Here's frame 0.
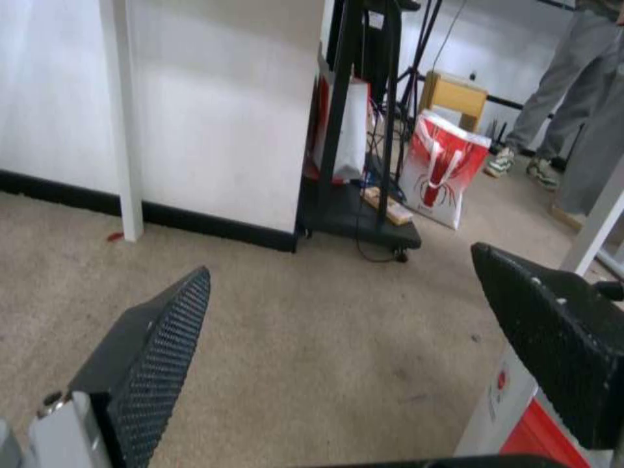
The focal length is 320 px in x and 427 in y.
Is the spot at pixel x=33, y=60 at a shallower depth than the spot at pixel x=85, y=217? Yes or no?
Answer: Yes.
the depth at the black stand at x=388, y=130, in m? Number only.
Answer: 0.96
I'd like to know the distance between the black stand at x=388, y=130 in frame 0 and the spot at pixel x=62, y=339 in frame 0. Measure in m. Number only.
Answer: 0.89
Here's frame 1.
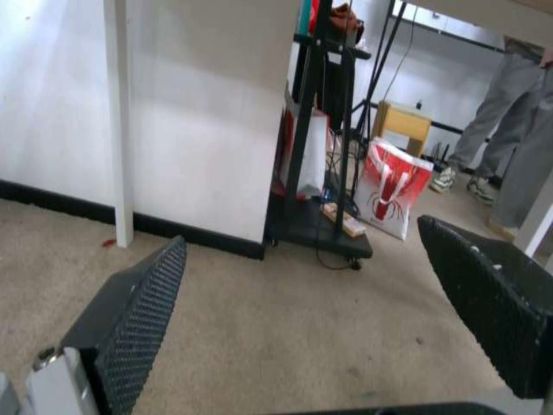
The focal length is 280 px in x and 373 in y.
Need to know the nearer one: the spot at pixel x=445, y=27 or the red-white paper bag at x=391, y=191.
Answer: red-white paper bag at x=391, y=191
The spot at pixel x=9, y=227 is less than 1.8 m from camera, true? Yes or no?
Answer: Yes.
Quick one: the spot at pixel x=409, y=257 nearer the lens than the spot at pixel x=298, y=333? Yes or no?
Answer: No.
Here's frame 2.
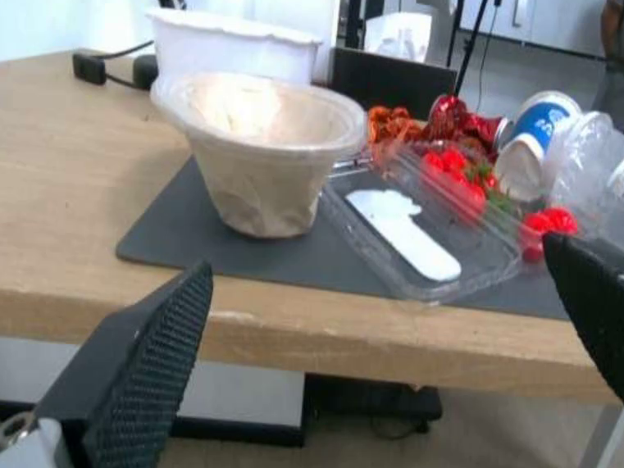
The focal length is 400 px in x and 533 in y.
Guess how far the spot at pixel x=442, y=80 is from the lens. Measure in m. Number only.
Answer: 0.70
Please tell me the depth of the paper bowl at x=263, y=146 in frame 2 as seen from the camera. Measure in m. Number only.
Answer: 0.20
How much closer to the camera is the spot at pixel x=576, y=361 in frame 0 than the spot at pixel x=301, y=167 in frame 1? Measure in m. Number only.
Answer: 1.02
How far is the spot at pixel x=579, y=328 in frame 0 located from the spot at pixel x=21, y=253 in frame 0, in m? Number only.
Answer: 0.99
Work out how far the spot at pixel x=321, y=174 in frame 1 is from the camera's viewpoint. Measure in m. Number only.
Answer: 1.15
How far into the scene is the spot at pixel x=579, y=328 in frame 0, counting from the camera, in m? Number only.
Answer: 0.07
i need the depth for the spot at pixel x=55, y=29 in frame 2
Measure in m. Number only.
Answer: 0.79
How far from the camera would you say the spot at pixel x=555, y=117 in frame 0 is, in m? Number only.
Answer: 2.25
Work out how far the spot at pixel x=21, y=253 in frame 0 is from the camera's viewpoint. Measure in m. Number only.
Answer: 0.73
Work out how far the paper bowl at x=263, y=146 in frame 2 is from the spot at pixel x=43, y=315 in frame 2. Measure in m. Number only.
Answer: 0.13
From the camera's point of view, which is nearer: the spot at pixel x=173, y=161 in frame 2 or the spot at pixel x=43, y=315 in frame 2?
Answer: spot at pixel x=43, y=315 in frame 2
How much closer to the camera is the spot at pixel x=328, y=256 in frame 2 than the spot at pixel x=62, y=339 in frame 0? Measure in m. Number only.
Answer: 0.33
